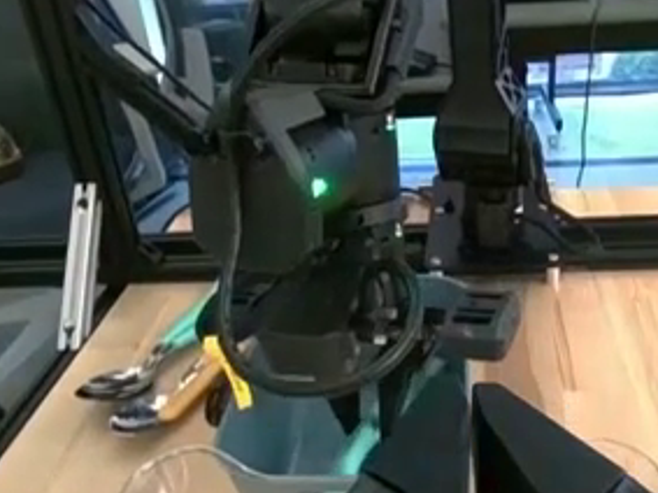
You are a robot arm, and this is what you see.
* **the spot at column 456, row 317 vs the spot at column 187, row 349 farther:** the spot at column 187, row 349
* **distant one of the spot at column 26, row 49, the spot at column 526, row 475:** the spot at column 26, row 49
* **the spot at column 61, row 429 camera distance:** 0.583 meters
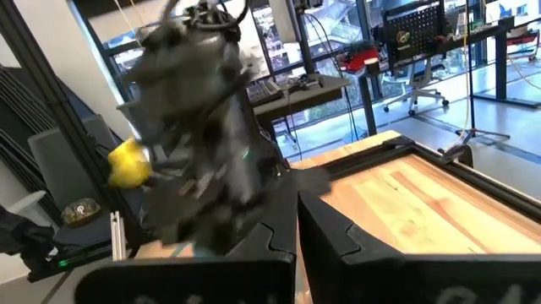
* **the spot at column 437, row 79 vs the spot at column 88, row 57 farther:** the spot at column 437, row 79
* **distant one of the spot at column 425, row 94, the spot at column 478, row 149:** the spot at column 425, row 94
* **the spot at column 38, row 108 camera distance:** 2.355 meters
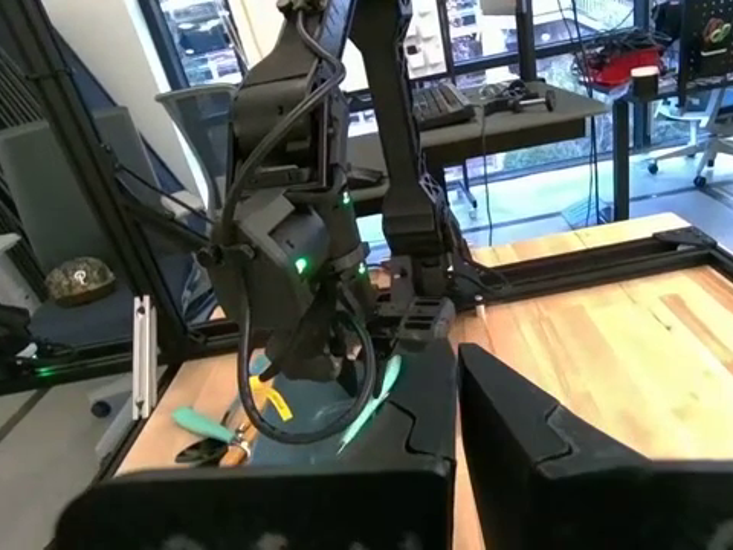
* **the spot at column 217, row 135 vs the spot at column 636, row 391 farther:** the spot at column 217, row 135
* **distant one of the spot at column 420, row 220, the spot at column 475, row 34:** the spot at column 475, row 34
* **the spot at column 103, row 42 camera distance:** 3.078 meters
